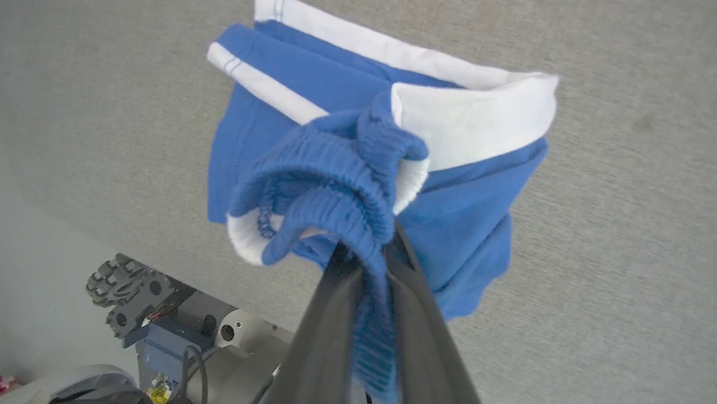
What's the distance from my viewpoint to the spot at 543,289 in centimeters?
Roughly 17.8 centimeters.
How far into the scene is the spot at 600,137, counting from the camera in centimeters?
Roughly 16.0 centimeters.
Estimate the distance between the camera and the spot at 550,208. In centimeters, please.
Roughly 17.0 centimeters.
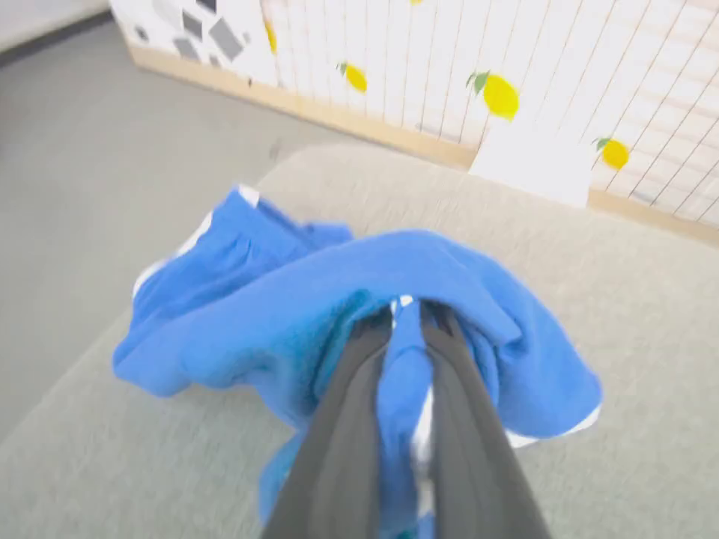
What's the distance from my viewpoint to the lemon-print tiled screen located at 589,67 in centimeters?
Roughly 60.6 centimeters.
How far into the scene is the spot at 359,43, counting from the camera in centimeters?
Roughly 77.9 centimeters.
Estimate the distance between the camera and the white block located at 536,165. In centimeters, please.
Roughly 68.7 centimeters.
